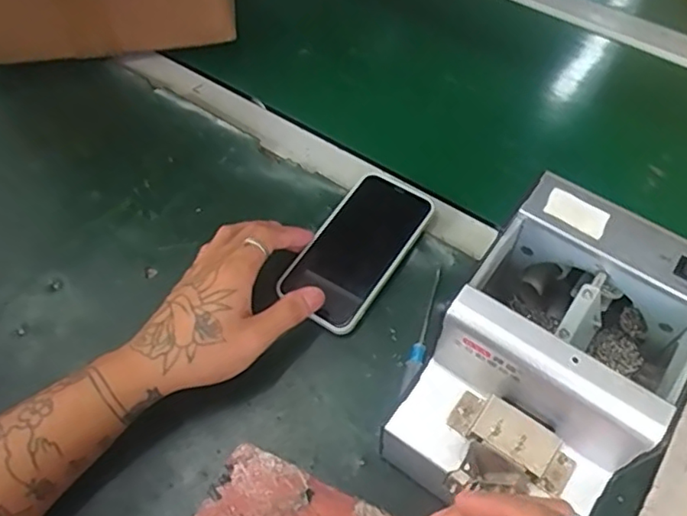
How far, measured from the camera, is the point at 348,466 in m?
0.423

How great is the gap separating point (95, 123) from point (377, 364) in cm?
36.9

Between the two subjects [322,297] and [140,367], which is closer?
[140,367]

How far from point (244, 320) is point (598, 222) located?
0.241 m

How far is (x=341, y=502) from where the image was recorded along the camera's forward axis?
378 mm

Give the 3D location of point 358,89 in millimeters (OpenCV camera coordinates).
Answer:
(18, -193, 689)

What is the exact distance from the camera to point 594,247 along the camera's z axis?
1.135 ft

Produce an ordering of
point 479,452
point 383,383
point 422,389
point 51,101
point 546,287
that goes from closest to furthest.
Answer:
point 479,452 < point 422,389 < point 546,287 < point 383,383 < point 51,101

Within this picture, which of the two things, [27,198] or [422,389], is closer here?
[422,389]

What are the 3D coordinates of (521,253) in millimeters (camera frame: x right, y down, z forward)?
(115, -3, 387)

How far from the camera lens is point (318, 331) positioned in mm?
483

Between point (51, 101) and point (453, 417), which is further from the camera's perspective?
point (51, 101)

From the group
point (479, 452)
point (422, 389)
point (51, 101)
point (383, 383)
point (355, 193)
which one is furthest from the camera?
point (51, 101)

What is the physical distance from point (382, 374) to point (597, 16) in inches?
20.02

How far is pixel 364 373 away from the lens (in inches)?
18.23

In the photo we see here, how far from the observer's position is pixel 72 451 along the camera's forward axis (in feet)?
1.275

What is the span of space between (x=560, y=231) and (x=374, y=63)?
1.321 ft

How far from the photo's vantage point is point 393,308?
1.596 feet

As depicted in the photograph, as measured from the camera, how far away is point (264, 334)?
434 millimetres

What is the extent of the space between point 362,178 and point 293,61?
0.656 ft

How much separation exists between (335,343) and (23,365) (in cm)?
24.6

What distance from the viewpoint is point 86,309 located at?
1.621 ft

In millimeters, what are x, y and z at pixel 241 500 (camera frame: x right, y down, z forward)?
(-64, 152, 380)
